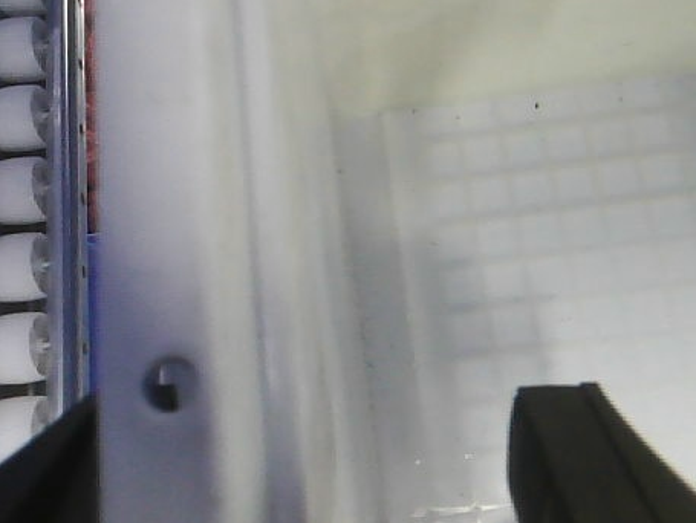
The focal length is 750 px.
The distance from the camera to point (251, 199) is 86 mm.
The distance from the camera to point (14, 48) is 354 mm.
The distance from the camera to point (352, 158) is 319 mm.
